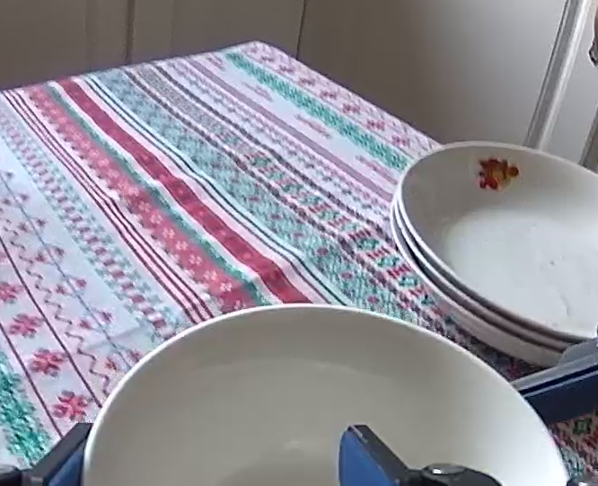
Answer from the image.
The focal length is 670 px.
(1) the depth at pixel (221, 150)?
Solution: 0.464m or so.
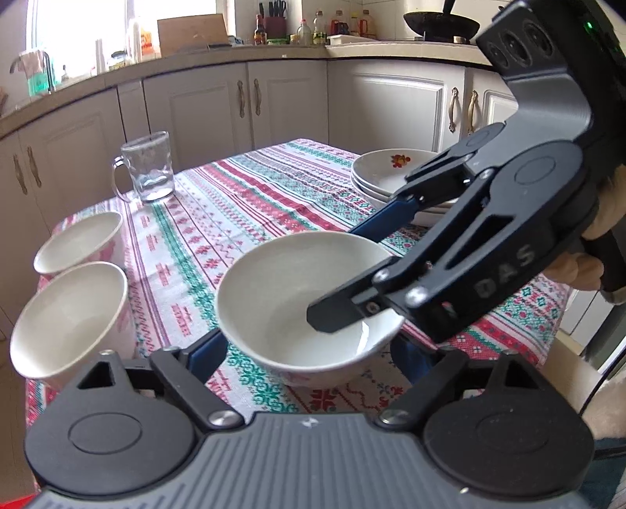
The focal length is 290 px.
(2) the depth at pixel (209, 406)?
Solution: 0.064m or so.
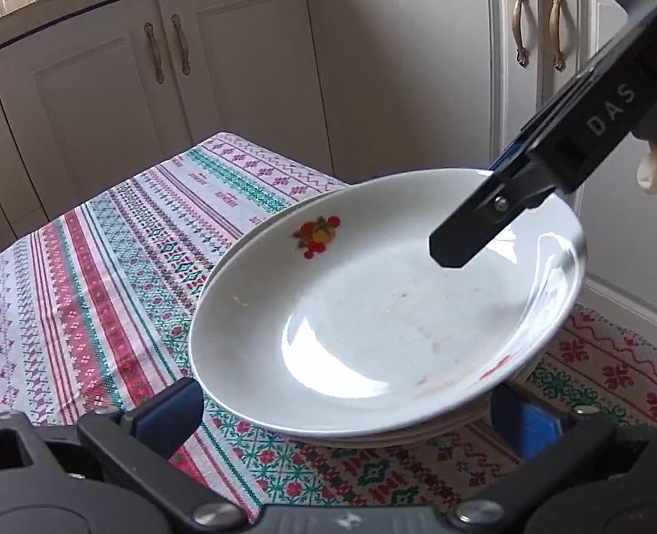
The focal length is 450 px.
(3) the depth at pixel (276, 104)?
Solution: 1.084m or so.
